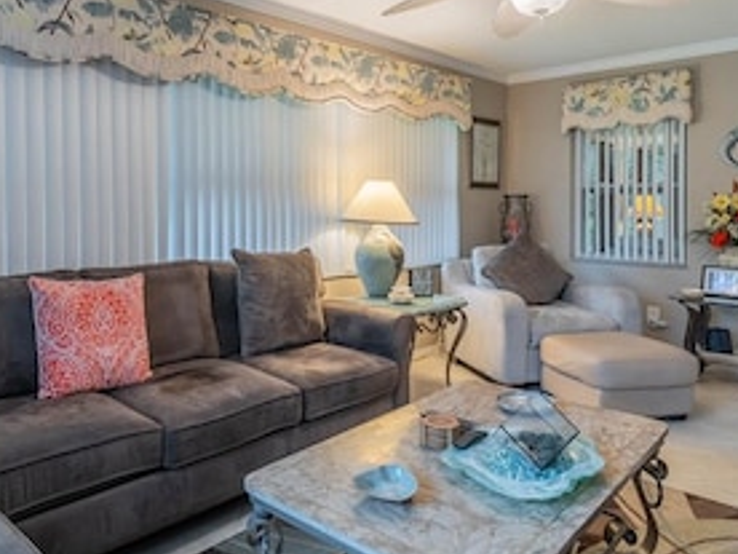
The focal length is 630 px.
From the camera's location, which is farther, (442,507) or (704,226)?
(704,226)

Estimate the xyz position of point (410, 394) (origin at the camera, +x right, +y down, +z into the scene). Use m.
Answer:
(0.22, 0.62, 3.65)

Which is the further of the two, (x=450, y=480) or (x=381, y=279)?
(x=381, y=279)

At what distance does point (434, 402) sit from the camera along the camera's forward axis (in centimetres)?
238

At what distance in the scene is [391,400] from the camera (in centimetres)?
315

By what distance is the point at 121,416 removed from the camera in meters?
2.17

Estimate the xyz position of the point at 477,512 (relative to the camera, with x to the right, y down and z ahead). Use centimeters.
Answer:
(26, 56, 164)

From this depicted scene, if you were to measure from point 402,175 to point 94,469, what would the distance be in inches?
123

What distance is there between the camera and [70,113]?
9.09ft

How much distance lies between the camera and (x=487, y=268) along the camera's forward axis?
14.7 feet

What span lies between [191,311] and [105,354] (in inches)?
21.5

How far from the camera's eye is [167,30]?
2.96 metres

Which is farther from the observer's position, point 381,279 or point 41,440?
point 381,279

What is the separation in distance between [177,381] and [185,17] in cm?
180

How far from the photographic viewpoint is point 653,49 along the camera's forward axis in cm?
456

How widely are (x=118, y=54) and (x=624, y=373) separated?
3.01m

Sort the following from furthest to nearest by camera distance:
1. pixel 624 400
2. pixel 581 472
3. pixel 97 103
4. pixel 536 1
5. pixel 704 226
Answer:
pixel 704 226
pixel 624 400
pixel 97 103
pixel 536 1
pixel 581 472

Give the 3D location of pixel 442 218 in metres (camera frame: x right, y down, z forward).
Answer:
(0.57, -0.52, 5.02)

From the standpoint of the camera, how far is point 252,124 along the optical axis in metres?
3.54

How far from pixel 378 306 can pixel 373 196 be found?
76 centimetres

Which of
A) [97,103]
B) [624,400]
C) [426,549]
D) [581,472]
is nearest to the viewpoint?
[426,549]

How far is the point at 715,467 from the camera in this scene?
303 cm

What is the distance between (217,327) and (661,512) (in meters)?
2.03
